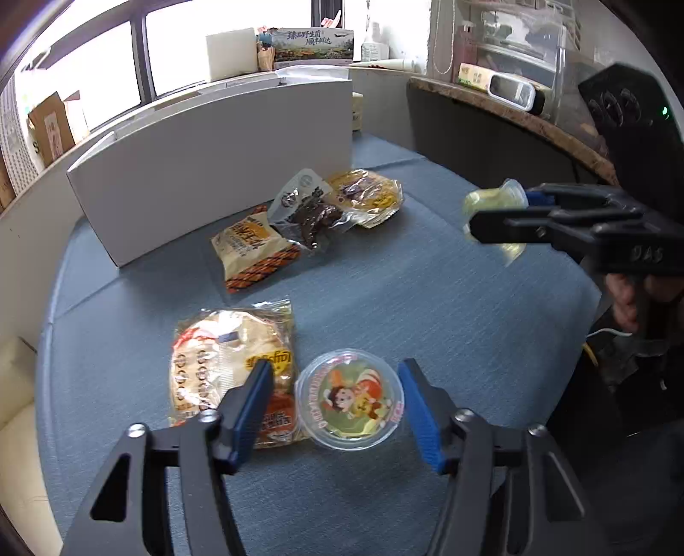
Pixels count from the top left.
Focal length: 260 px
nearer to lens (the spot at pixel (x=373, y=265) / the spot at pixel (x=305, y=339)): the spot at pixel (x=305, y=339)
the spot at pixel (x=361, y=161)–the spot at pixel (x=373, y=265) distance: 204 mm
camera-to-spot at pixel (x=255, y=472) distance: 109 mm
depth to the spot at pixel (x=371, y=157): 335 mm
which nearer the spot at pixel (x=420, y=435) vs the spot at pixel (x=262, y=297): the spot at pixel (x=420, y=435)
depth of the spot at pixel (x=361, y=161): 324 mm
